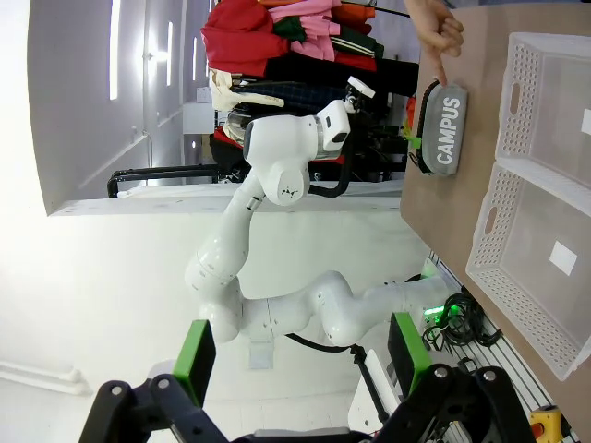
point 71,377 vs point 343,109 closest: Point 343,109
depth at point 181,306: 2.05 metres
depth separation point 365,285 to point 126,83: 0.79 metres
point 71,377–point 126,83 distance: 2.92 metres
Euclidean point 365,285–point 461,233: 1.56 metres
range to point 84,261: 1.84 metres
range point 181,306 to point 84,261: 0.71 metres
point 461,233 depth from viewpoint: 0.68 metres
